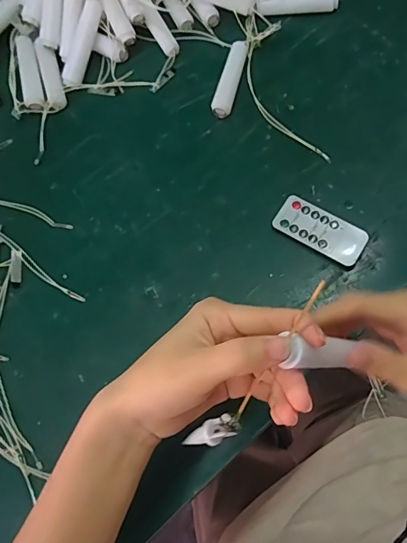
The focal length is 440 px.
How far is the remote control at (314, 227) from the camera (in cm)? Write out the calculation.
Edge pixels: (279, 209), (362, 253)
Actual size across the view ≈ 8.6 cm
Size in the image = √((362 − 279)² + (253 − 209)²) = 94 px
Distance = focal length × actual size ÷ size in the image = 440 × 8.6 ÷ 94 = 40.3 cm
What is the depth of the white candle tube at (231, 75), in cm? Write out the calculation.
Edge pixels: (243, 41), (218, 118)
Actual size across the view ≈ 8.5 cm
Size in the image = √((243 − 218)² + (118 − 41)²) = 81 px
Distance = focal length × actual size ÷ size in the image = 440 × 8.5 ÷ 81 = 46.2 cm
